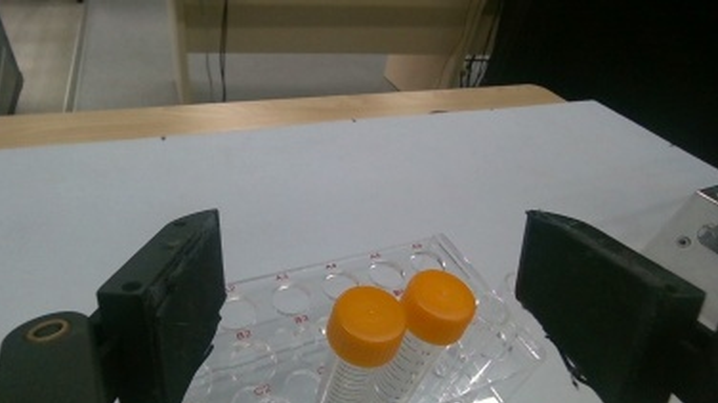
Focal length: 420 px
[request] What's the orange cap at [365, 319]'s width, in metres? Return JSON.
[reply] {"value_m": 0.019}
